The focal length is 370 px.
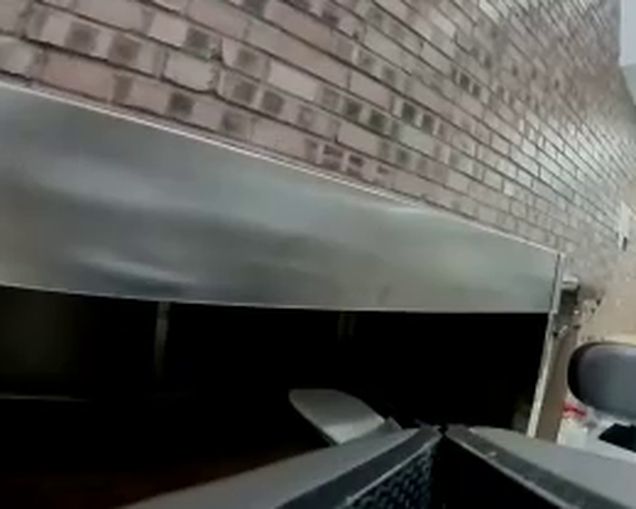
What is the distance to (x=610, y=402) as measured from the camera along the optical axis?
0.300 ft

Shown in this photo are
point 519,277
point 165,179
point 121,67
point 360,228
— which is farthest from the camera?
point 121,67

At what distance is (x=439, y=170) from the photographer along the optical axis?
0.98 meters

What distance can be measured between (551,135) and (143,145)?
1.61 meters

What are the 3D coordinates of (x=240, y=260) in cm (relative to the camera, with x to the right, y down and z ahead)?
(-4.1, 0.3, 20.2)

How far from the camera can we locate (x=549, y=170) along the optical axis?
1314mm

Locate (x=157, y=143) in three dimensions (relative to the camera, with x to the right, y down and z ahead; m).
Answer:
(-0.076, -0.051, 0.173)

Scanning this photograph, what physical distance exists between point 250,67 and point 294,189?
0.60 meters

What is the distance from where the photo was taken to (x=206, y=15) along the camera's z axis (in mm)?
641

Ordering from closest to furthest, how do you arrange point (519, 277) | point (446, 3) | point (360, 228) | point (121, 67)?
1. point (360, 228)
2. point (519, 277)
3. point (121, 67)
4. point (446, 3)

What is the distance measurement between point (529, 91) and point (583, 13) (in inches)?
34.18

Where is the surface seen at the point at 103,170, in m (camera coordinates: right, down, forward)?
(-0.097, -0.037, 0.164)

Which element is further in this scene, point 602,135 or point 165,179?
point 602,135

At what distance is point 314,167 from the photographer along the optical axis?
2.611 feet

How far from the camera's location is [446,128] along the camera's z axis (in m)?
0.98

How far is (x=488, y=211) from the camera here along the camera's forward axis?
1.12 m

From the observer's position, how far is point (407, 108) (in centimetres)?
89.7

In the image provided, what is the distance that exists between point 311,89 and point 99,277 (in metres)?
0.70

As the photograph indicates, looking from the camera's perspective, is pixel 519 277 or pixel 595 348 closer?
pixel 595 348

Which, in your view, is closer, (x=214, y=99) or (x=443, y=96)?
(x=214, y=99)

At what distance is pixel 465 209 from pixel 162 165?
1.03 meters

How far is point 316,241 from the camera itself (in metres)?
0.22
